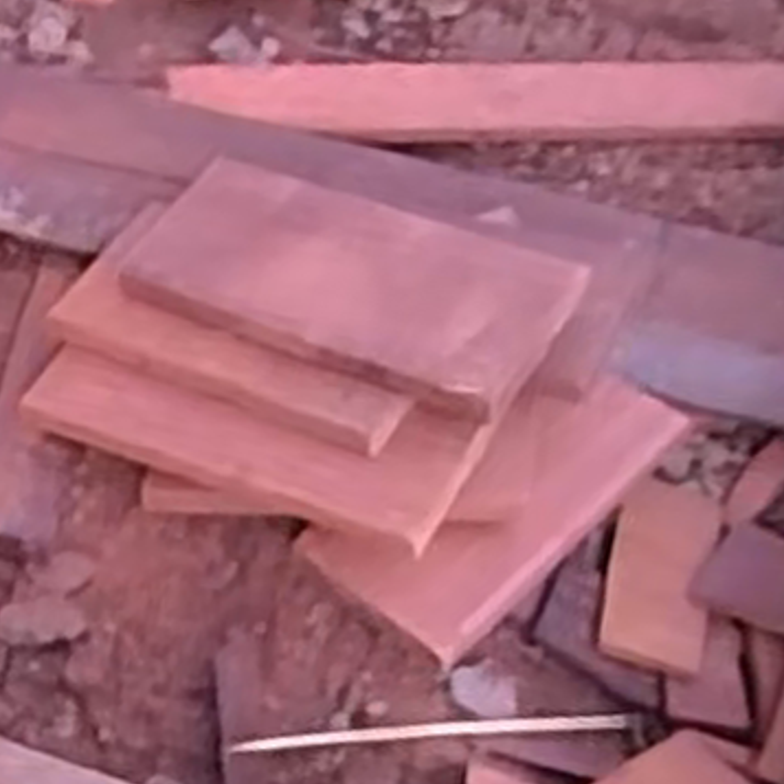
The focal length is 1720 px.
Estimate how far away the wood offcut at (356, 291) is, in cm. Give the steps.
Opposite edges: (155, 220), (550, 350)
Actual size ≈ 13.6 cm
Size in the image = √((550 - 155)² + (350 - 220)²) = 416 px
Depth = focal length × actual size / size in the image = 1720 × 13.6 / 416 = 56.2 cm
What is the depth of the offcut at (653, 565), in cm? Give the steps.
Opposite edges: (673, 482), (646, 670)
Actual size ≈ 6.3 cm
Size in the image = √((673 - 646)² + (670 - 482)²) = 190 px
Depth = focal length × actual size / size in the image = 1720 × 6.3 / 190 = 57.0 cm
